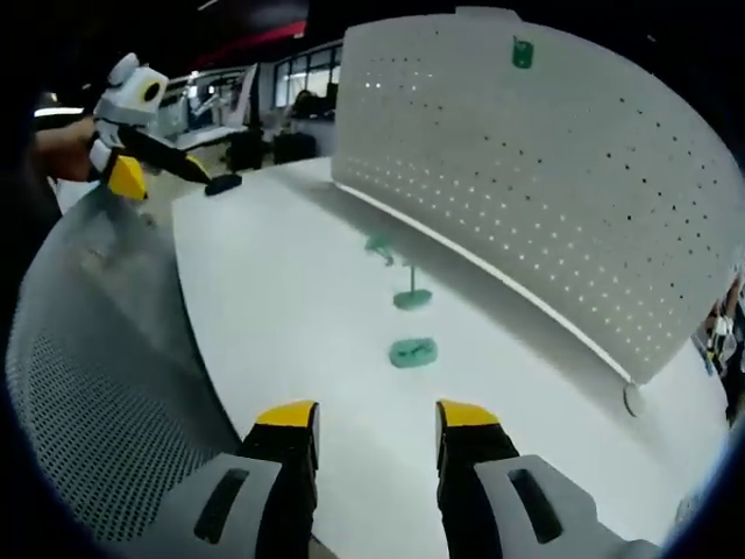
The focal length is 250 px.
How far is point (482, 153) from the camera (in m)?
0.27
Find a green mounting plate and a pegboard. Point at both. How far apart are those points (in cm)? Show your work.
Green mounting plate: at (414, 352), depth ≈ 21.8 cm
Pegboard: at (573, 177), depth ≈ 19.5 cm
Difference in the image plane ≈ 26.6 cm
Depth difference = 21.8 − 19.5 = 2.3 cm
Total distance = √(difference in the image plane² + depth difference²) = √(26.6² + 2.3²) = 26.7 cm
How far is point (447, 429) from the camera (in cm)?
7.6
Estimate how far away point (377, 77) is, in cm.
30.5
